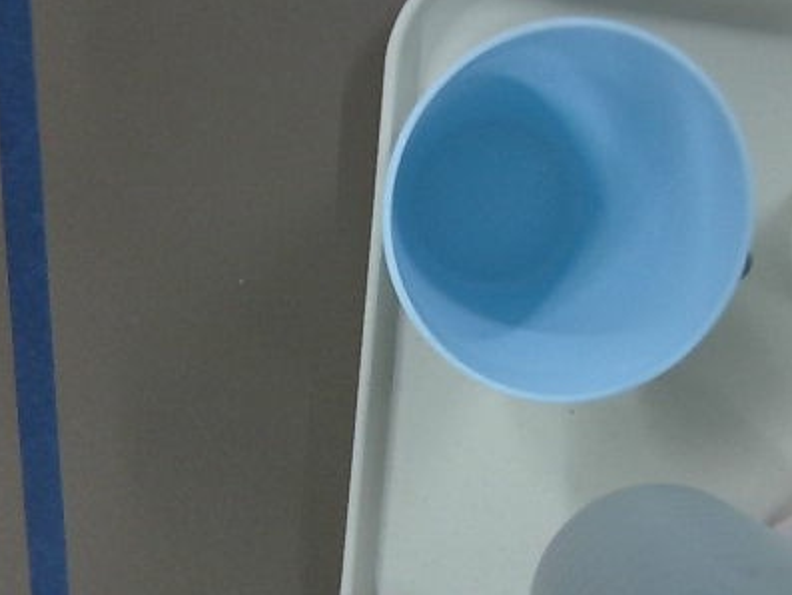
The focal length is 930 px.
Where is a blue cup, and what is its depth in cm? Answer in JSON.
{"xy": [569, 208], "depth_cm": 26.8}
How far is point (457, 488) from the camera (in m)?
0.276
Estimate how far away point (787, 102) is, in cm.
28.0
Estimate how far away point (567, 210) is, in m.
0.268
